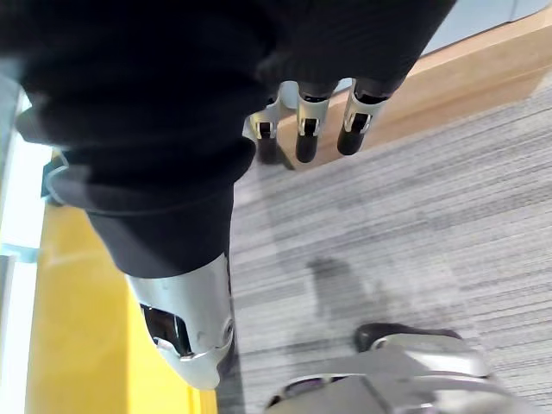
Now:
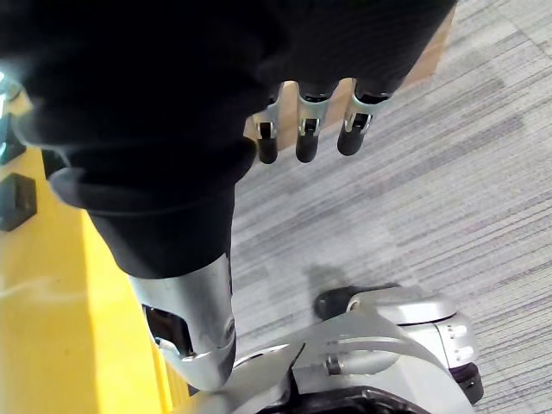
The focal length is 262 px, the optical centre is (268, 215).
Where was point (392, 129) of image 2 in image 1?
[472, 155]
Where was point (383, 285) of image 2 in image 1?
[437, 330]
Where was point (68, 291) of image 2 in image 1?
[106, 280]
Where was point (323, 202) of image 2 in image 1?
[378, 224]
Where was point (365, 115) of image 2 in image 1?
on the gripper
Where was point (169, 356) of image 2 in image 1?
on the gripper
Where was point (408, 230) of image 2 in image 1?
[475, 273]
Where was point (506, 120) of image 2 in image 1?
out of view
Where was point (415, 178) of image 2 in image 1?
[492, 215]
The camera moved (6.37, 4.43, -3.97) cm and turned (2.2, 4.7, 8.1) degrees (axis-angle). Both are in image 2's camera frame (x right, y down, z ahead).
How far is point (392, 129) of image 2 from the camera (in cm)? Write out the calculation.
Match in image 1: (472, 155)
Lens distortion: small
Corrected for the turn = (472, 155) rotated by (-2.2, -4.7, -8.1) degrees = (429, 144)
Parallax in x = 429 - 392 = 37 px
Pixels from centre = 429 - 268 = 161 px
Depth = (focal length × move right - pixels from centre × move ahead) / parallax = (262 × 6.37 - 161 × (-3.97)) / 37 = (1668.94 - (-639.17)) / 37 = 2308.11 / 37 = 62.4 cm
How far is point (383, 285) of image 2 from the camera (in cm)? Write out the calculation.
Match in image 1: (437, 330)
Lens distortion: small
Corrected for the turn = (437, 330) rotated by (-2.2, -4.7, -8.1) degrees = (425, 313)
Parallax in x = 425 - 383 = 42 px
Pixels from centre = 425 - 268 = 157 px
Depth = (focal length × move right - pixels from centre × move ahead) / parallax = (262 × 6.37 - 157 × (-3.97)) / 42 = (1668.94 - (-623.29)) / 42 = 2292.23 / 42 = 54.6 cm
